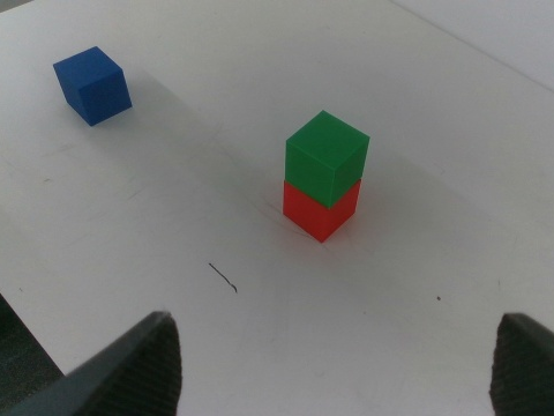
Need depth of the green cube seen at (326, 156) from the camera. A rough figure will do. 41 cm
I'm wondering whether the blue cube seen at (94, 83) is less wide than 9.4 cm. Yes
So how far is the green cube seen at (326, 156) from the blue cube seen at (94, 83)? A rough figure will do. 27 cm
